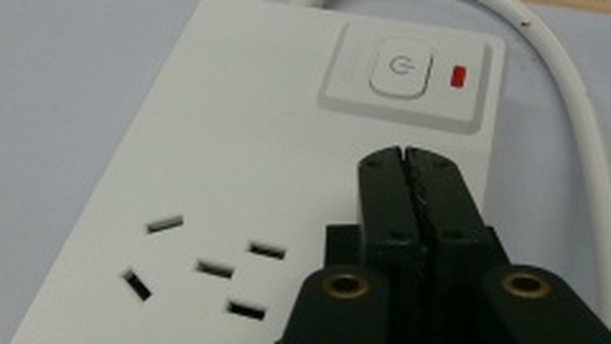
From the camera's view, is the claim 'the power button at (403, 62) is not left of the power strip' mistaken?
A: no
B: yes
=> A
To move the power button at (403, 62) toward the middle of the image, do I slide it left or right?
A: right
B: left
=> B
